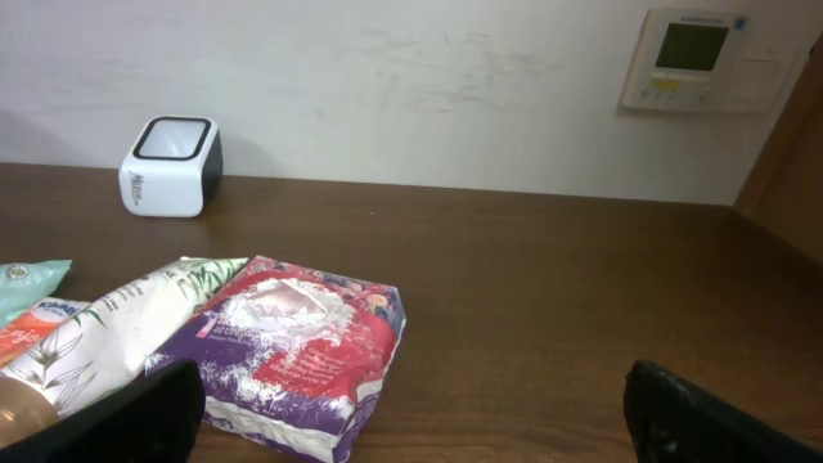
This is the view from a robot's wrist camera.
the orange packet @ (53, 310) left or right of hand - Left
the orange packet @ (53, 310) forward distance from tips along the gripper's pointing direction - 7.2 inches
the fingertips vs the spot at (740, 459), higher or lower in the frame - Higher
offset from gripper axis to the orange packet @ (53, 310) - 10.5 inches left / 4.4 inches down
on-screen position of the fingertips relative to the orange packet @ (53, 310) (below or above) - Below
